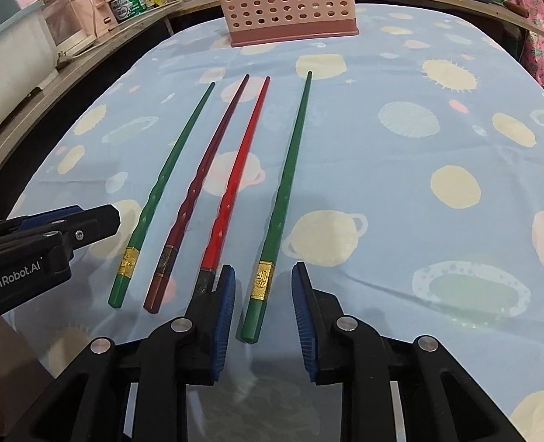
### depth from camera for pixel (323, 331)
80 mm

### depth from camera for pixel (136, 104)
286 mm

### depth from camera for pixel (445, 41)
257 mm

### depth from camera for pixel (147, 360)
62 mm

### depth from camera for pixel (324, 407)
93 mm

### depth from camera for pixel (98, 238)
131 mm

